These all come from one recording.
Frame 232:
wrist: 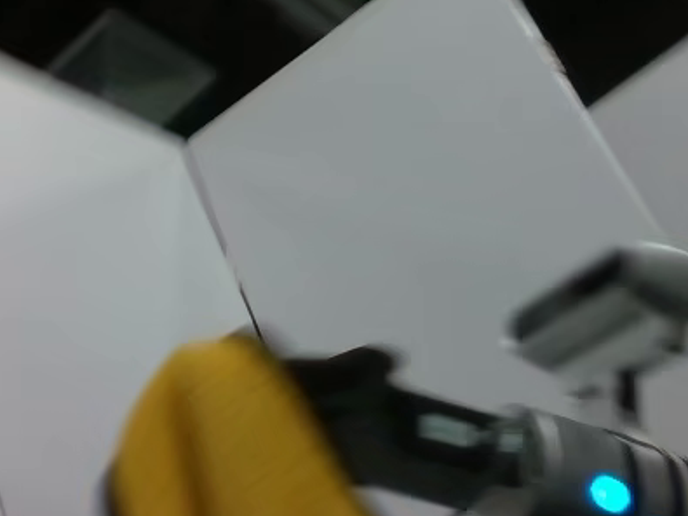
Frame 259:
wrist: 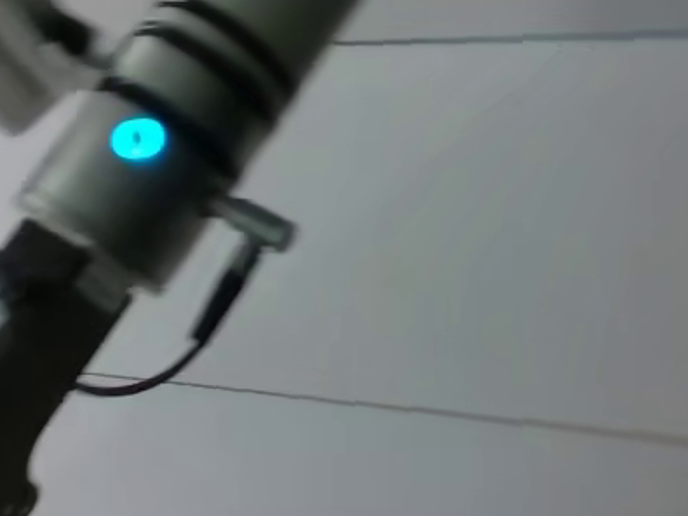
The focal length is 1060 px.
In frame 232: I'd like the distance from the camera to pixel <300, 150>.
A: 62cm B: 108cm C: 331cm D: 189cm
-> B: 108cm
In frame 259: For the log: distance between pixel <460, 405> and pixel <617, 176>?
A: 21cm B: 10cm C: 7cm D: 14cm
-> A: 21cm
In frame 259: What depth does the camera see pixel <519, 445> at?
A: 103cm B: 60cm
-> B: 60cm
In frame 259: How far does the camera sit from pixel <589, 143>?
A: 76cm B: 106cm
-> A: 76cm
